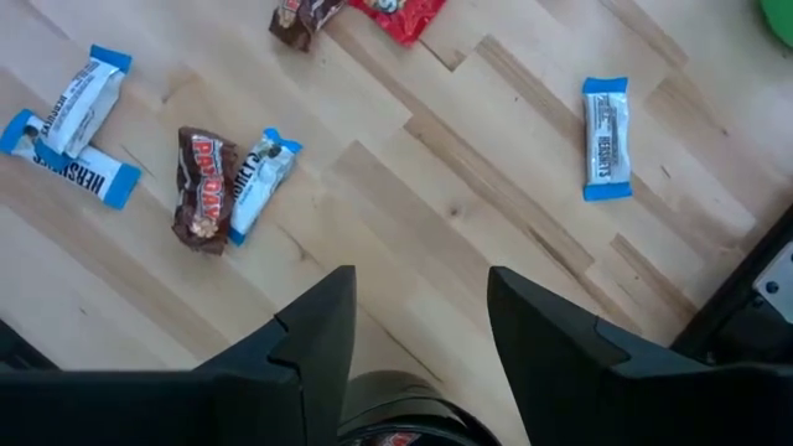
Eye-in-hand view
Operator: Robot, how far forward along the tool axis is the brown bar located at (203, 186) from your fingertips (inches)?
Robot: Roughly 6.7 inches.
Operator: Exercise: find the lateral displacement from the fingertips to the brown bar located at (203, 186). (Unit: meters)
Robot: Just about 0.142 meters to the left.
